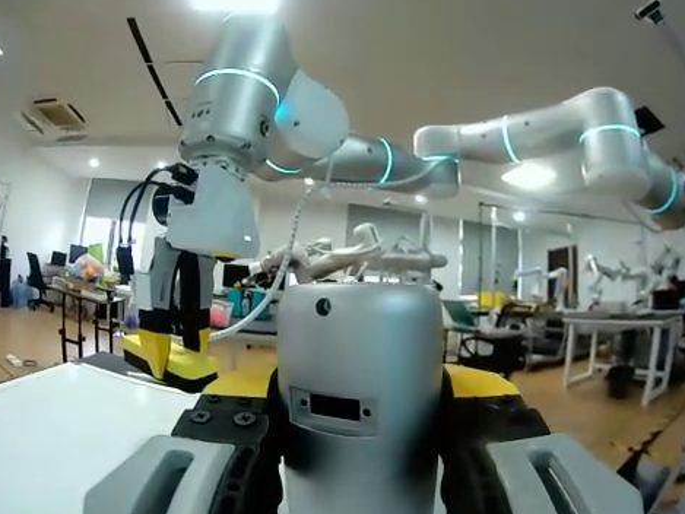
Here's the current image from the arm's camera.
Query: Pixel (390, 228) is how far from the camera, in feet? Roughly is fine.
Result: I'd estimate 17 feet.
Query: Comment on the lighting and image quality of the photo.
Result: Brightly lit by ceiling lights, slightly soft, with wide-angle distortion.
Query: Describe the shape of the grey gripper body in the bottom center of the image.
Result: It is roughly cylindrical, with a rounded, smooth surface.
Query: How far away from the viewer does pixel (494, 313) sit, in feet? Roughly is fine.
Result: The depth is 13 feet.
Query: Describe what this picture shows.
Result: A wide-angle view from a robot gripper shows silver robotic arms with glowing blue rings, one with a yellow and black gripper over a white table, in a large workspace with desks and other equipment.
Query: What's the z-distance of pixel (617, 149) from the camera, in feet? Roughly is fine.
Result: Close to 1 foot.
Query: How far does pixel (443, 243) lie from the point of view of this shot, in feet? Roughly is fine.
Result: Close to 18 feet.
